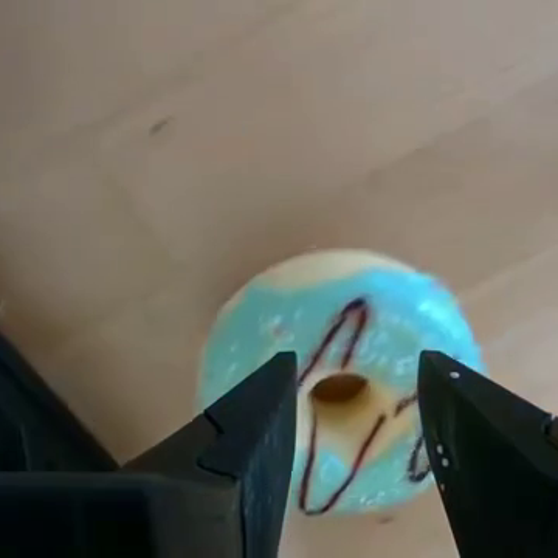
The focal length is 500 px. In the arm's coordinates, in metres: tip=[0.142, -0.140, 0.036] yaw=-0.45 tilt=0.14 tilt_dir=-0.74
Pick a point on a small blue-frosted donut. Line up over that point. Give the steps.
Small blue-frosted donut: at (341, 307)
Where the gripper would land: (329, 340)
Offset right in the picture: about 0.003 m
Offset up in the picture: about 0.008 m
Picture right, in the arm's axes = (cos(yaw), sin(yaw)) = (cos(-0.45), sin(-0.45)) = (0.900, -0.435)
Picture up, in the arm's axes = (-sin(yaw), cos(yaw)) = (0.435, 0.900)
Move = offset right * picture right + offset up * picture up = 0.003 * (0.900, -0.435) + 0.008 * (0.435, 0.900) = (0.006, 0.006) m
New position = tip + move = (0.142, -0.140) + (0.006, 0.006) = (0.148, -0.134) m
Length of the move = sqrt(0.006^2 + 0.006^2) = 0.008 m
Lined up to begin with (within 0.02 m)? 0.008 < 0.02, so yes
